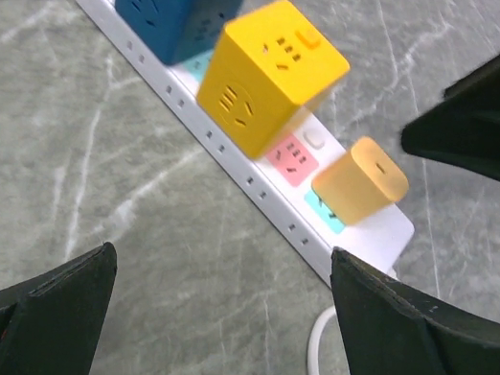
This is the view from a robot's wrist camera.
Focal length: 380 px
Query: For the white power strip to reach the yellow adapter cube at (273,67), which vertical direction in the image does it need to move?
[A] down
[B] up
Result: B
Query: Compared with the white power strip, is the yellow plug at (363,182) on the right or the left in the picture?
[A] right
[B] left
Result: A
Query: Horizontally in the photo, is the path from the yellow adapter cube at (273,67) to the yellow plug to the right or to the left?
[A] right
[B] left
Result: A
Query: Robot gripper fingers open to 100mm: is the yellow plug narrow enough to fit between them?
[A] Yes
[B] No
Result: A
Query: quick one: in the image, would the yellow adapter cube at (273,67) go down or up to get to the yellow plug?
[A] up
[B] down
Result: B
